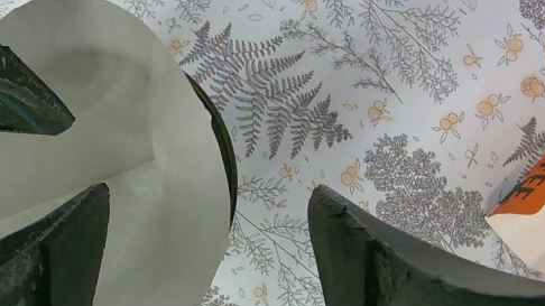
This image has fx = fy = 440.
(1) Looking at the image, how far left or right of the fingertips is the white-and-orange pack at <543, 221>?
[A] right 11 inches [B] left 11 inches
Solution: A
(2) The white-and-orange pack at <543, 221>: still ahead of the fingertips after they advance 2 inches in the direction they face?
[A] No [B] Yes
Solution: B
